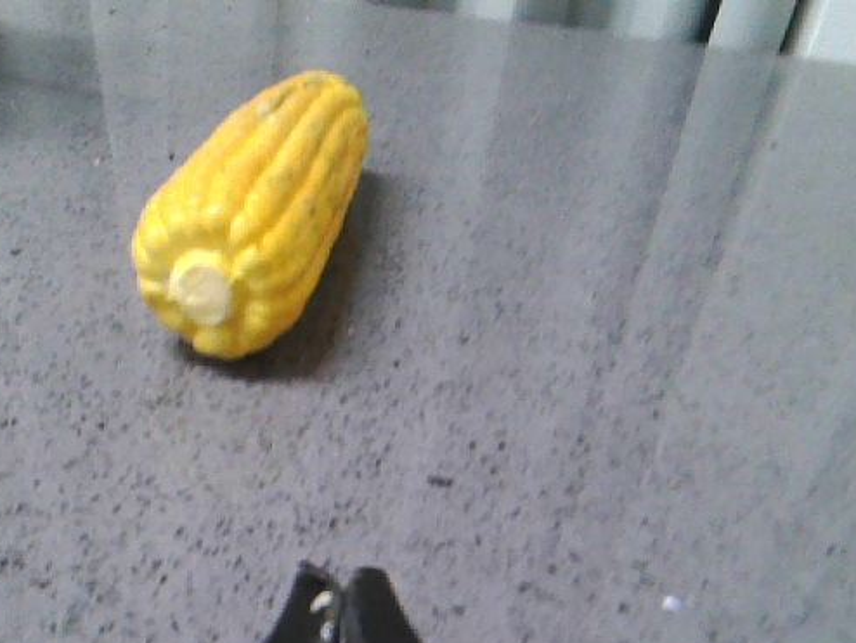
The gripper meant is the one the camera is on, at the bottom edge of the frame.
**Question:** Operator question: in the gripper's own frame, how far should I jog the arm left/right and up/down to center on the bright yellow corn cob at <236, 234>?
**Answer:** 2.5 centimeters to the left, 3.5 centimeters up

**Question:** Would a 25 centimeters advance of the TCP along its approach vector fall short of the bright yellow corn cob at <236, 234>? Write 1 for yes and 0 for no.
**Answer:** 0

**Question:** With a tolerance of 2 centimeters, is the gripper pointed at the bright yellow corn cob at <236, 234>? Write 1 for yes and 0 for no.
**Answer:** 0

